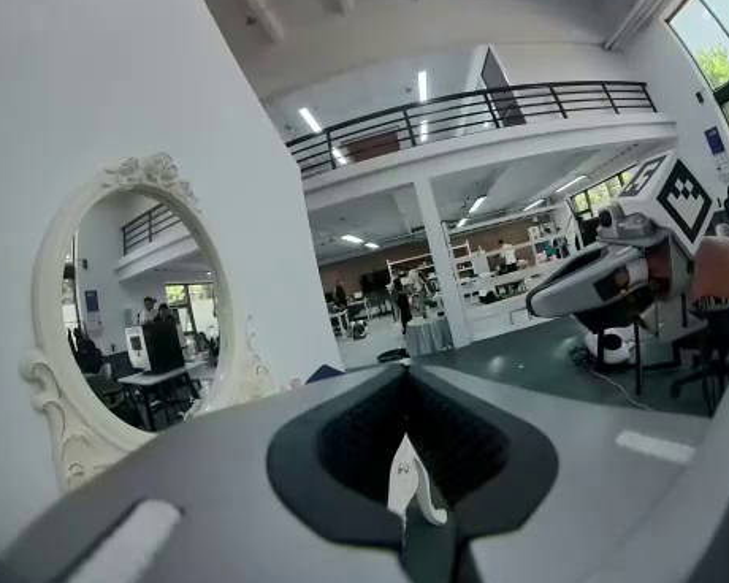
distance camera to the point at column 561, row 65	2.20 m
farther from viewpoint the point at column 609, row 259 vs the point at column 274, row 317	the point at column 274, row 317
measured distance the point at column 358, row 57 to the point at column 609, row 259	4.69 m
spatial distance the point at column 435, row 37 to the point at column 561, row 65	2.44 m
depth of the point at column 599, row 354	1.37 m
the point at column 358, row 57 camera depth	2.87 m
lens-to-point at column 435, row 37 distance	2.47 m
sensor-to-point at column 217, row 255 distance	0.68 m
